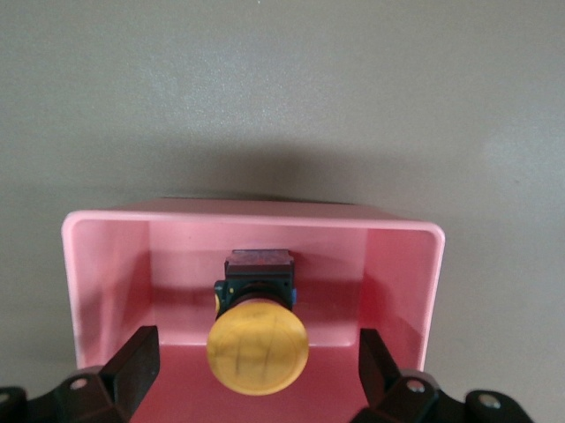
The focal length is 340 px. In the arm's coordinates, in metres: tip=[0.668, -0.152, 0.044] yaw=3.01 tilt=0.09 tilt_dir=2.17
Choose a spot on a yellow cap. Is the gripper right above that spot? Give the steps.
Yellow cap: pixel (257, 355)
Spot straight below the gripper: (262, 337)
Offset right in the picture ≈ -0.001 m
Offset up in the picture ≈ 0.015 m (measured parallel to the ground, though from here the point appears below the landing spot)
Picture right, in the arm's axes = (cos(yaw), sin(yaw)) = (cos(3.01), sin(3.01)) = (-0.991, 0.131)
Picture up, in the arm's axes = (-sin(yaw), cos(yaw)) = (-0.131, -0.991)
Move = offset right × picture right + offset up × picture up = -0.001 × (-0.991, 0.131) + 0.015 × (-0.131, -0.991) = (-0.001, -0.015) m
Goal = tip + move = (0.668, -0.152) + (-0.001, -0.015) = (0.667, -0.167) m
Distance to move = √((-0.001)² + (-0.015)²) = 0.015 m
Lined up (within 0.02 m)? 0.015 < 0.02, so yes
